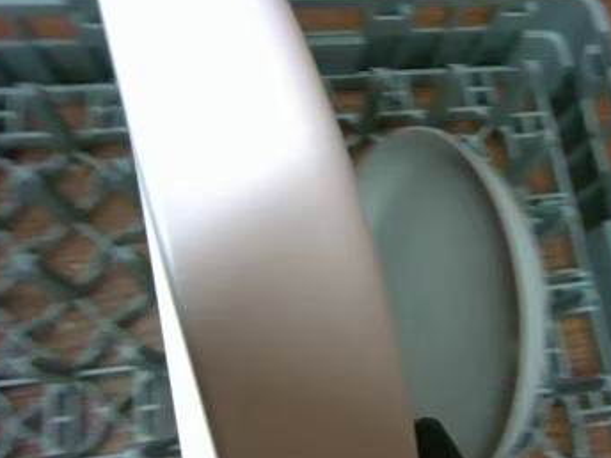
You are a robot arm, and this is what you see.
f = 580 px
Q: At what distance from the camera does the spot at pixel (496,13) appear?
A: 16.0 in
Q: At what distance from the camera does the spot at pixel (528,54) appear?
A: 17.3 in
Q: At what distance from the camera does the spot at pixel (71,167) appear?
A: 16.7 in
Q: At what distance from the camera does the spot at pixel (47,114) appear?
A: 15.7 in
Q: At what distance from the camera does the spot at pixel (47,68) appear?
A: 16.5 in
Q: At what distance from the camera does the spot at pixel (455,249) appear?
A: 10.5 in
